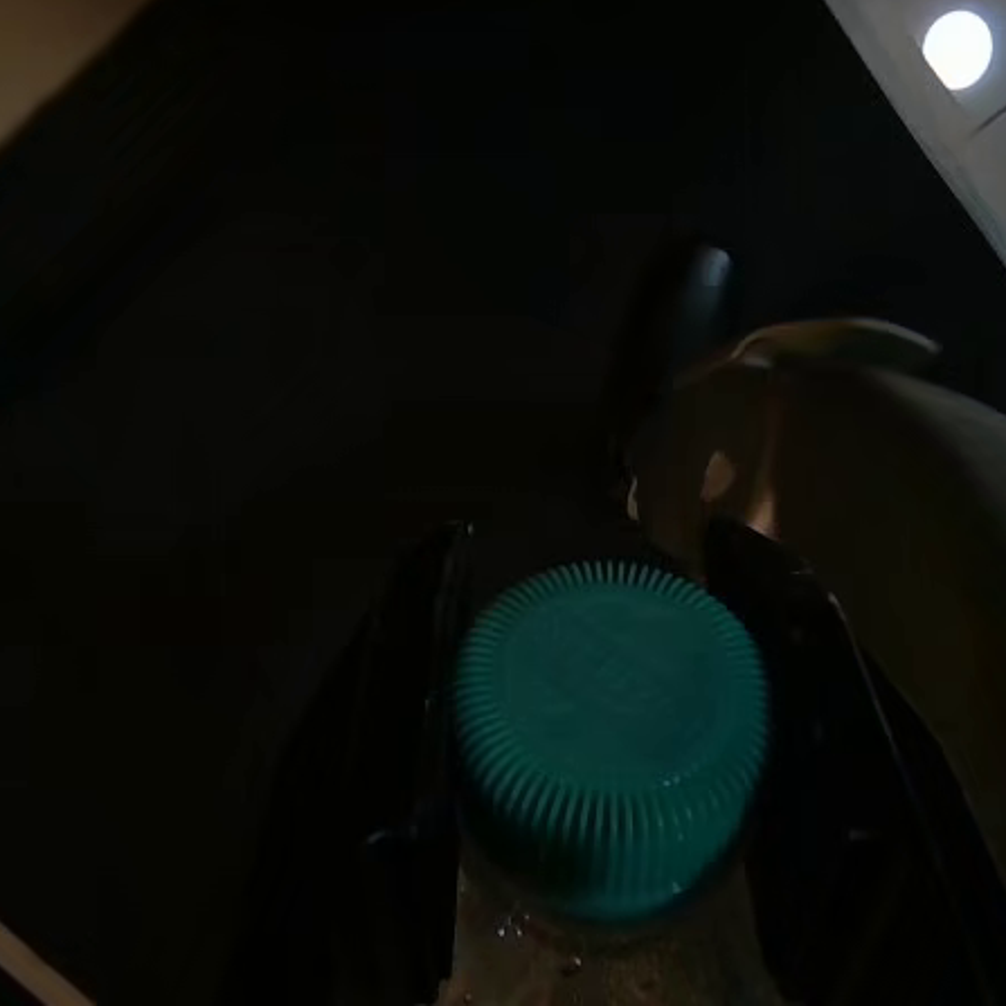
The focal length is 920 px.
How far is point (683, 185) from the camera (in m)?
0.581
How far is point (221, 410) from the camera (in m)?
0.611
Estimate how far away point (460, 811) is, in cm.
7.4
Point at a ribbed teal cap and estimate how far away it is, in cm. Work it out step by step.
Pixel: (611, 692)
Edge pixels: (612, 563), (612, 921)
Size in the image = 921 - 563 = 358 px
Actual size ≈ 3.1 cm
Depth = focal length * actual size / size in the image = 920 * 3.1 / 358 = 8.0 cm
